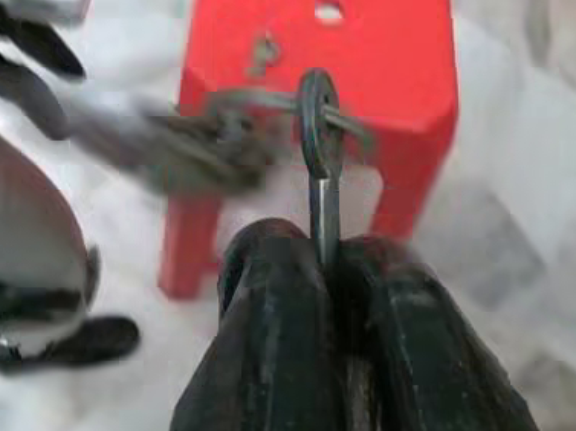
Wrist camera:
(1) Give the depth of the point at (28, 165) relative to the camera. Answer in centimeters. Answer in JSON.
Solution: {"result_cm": 39}
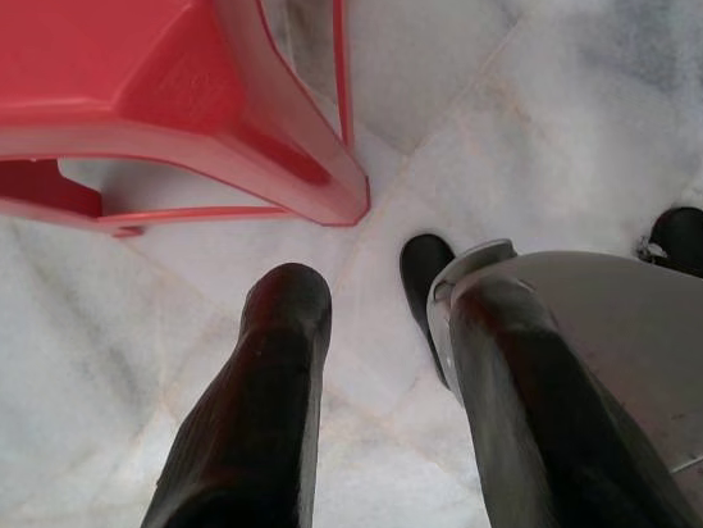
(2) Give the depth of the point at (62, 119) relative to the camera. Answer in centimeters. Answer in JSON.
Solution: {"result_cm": 20}
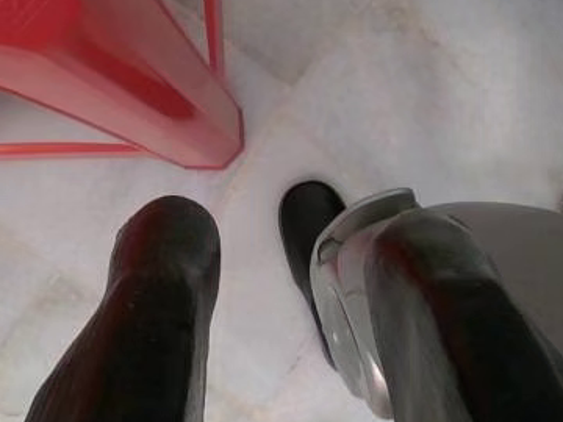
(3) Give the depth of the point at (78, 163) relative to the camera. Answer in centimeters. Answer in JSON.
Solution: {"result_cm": 62}
